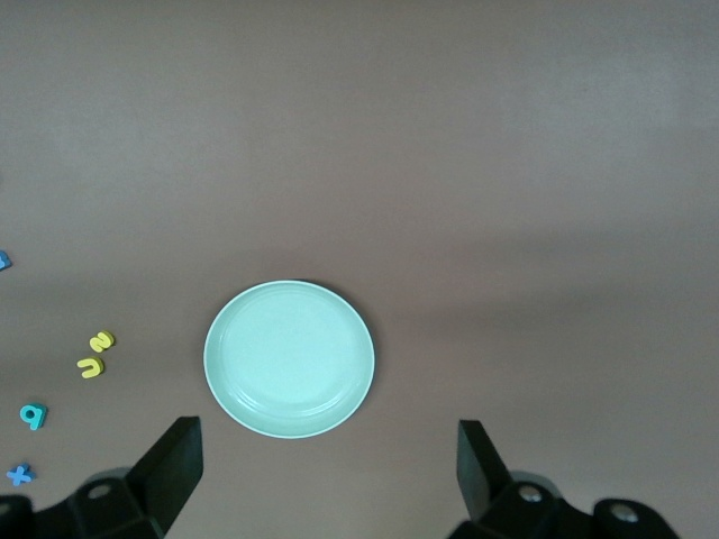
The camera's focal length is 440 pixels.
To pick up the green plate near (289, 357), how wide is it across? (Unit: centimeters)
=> Somewhere near 20 cm.
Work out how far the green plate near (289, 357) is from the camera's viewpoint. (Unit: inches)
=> Maybe 21 in.
